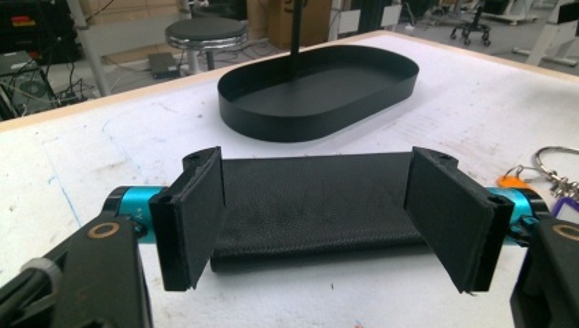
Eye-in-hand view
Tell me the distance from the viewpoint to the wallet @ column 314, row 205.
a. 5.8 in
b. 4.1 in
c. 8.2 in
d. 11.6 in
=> c
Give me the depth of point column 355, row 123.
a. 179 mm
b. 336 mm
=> b
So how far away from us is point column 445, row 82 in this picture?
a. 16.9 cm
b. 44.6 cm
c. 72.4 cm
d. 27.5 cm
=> b
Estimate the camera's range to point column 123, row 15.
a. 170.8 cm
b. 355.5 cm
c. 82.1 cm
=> a
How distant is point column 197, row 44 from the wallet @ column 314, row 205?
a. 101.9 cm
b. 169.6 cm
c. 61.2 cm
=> a
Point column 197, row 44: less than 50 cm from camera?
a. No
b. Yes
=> a
